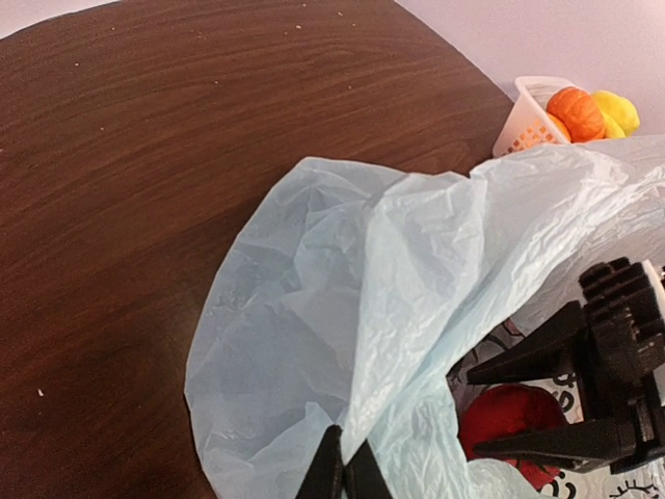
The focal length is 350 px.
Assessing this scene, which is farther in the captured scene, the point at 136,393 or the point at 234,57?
the point at 234,57

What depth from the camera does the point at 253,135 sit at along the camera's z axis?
279mm

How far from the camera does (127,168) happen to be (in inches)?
8.75

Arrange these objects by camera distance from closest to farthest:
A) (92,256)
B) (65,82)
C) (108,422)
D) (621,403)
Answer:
1. (621,403)
2. (108,422)
3. (92,256)
4. (65,82)

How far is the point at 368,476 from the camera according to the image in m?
0.065

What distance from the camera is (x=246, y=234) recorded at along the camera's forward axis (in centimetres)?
22.9

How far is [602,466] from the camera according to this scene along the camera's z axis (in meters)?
0.120

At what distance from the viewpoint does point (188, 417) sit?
0.567 feet

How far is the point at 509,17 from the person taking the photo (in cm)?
50.2

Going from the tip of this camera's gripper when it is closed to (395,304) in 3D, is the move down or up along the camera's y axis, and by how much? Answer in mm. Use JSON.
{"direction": "up", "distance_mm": 42}

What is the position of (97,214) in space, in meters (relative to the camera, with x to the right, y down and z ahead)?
(-0.168, -0.031, 0.200)

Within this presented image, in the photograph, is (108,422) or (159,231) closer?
(108,422)

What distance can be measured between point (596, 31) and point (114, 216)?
731 millimetres

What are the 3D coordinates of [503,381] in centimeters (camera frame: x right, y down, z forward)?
(10.1, 7.6, 19.4)

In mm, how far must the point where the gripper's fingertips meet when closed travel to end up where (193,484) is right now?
127

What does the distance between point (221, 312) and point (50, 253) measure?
0.128 m

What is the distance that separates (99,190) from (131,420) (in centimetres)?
15.8

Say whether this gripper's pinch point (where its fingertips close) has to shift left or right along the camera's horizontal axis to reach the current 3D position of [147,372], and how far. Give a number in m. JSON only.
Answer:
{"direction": "left", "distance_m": 0.114}

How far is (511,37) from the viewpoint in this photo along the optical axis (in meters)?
0.524

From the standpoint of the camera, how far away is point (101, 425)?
0.492ft

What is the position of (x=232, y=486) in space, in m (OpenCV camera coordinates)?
(-0.055, 0.114, 0.146)

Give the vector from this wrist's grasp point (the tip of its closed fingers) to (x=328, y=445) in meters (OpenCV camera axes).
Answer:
(-0.004, -0.007, -0.015)

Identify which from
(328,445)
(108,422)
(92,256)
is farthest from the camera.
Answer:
(92,256)

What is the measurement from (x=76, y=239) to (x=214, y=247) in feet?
0.325

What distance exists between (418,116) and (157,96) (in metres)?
0.285

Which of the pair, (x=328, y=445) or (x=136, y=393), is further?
(x=136, y=393)

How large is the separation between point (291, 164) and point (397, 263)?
0.212 m
